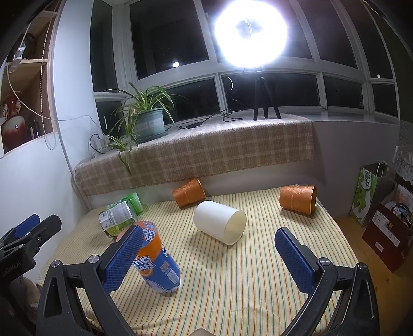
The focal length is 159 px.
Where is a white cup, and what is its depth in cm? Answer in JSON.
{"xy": [219, 222], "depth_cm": 28.3}
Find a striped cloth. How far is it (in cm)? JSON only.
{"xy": [257, 284], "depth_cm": 20.8}
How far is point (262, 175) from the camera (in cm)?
47.6
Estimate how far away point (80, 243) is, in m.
0.36
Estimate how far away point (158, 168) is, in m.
0.48
